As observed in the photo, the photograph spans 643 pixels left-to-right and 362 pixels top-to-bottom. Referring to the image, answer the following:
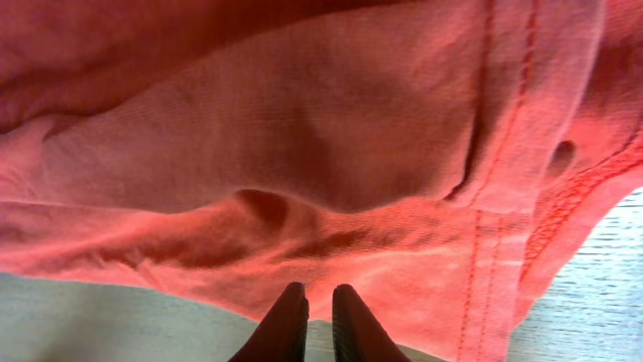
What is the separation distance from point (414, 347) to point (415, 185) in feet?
0.278

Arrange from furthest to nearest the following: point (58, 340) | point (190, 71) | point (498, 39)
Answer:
point (58, 340) > point (190, 71) > point (498, 39)

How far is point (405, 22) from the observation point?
0.078 m

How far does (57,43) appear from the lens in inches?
4.53

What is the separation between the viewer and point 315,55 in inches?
3.43

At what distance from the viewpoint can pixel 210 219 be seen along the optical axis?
13.9 centimetres

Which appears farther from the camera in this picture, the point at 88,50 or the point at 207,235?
the point at 207,235

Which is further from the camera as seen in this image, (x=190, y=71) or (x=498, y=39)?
(x=190, y=71)

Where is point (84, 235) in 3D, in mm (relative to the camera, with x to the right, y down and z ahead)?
(-117, 28, 161)

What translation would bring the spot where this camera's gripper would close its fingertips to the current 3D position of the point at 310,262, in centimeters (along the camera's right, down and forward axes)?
(-0.3, -0.3, 3.1)

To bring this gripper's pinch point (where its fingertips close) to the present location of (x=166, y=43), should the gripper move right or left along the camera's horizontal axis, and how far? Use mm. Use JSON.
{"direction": "left", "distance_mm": 49}

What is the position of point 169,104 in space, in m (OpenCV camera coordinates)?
(-0.049, -0.025, 0.105)

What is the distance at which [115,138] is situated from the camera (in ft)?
0.381

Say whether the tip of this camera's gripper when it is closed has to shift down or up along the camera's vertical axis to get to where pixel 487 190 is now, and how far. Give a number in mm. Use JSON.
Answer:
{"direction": "up", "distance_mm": 32}

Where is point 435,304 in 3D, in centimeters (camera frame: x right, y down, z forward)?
(4.5, 4.8, 12.5)

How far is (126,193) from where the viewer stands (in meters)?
0.126

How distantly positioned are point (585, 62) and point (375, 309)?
0.107 meters

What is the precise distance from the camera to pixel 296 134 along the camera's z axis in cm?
9.7

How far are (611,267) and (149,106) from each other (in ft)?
0.522

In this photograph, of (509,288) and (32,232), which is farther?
(32,232)

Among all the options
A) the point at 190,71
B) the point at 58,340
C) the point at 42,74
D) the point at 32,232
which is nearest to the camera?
the point at 190,71

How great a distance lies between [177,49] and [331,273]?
0.095 m

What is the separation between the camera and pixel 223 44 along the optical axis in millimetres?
97

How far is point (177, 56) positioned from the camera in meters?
0.104

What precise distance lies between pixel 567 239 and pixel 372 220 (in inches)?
2.36

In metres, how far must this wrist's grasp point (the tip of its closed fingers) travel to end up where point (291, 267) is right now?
0.038

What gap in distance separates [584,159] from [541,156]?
1.2 cm
